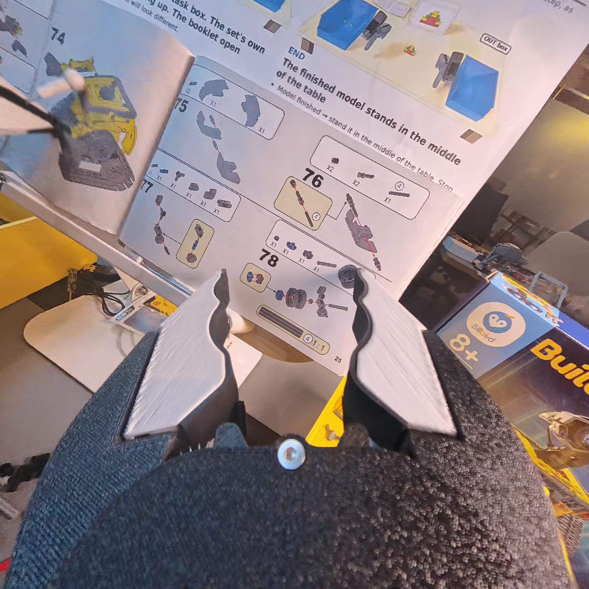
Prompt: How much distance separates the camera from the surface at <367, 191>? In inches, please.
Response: It's about 5.7 in away.

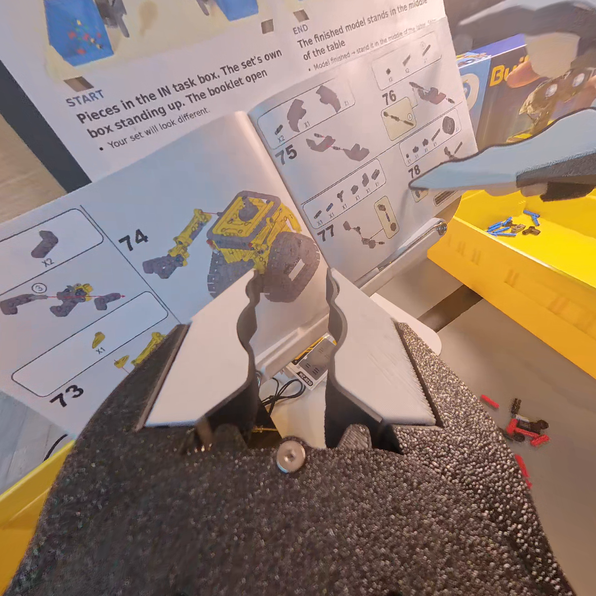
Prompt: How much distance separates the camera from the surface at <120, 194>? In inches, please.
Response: It's about 4.8 in away.

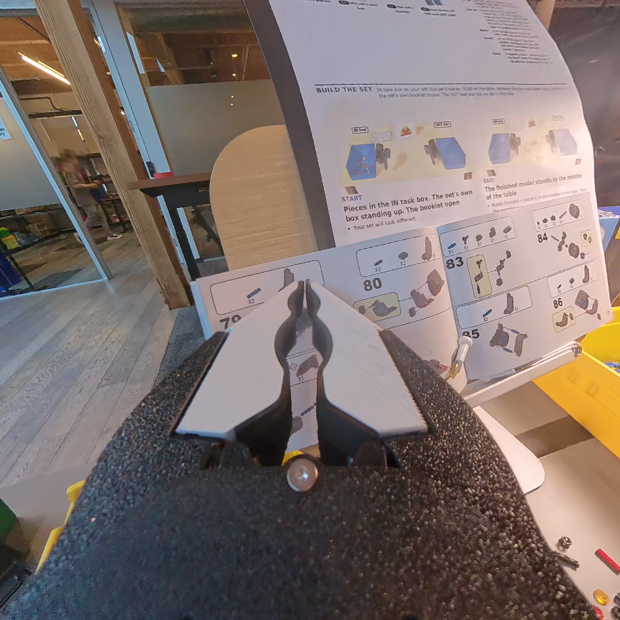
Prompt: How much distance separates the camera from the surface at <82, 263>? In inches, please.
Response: It's about 162.2 in away.

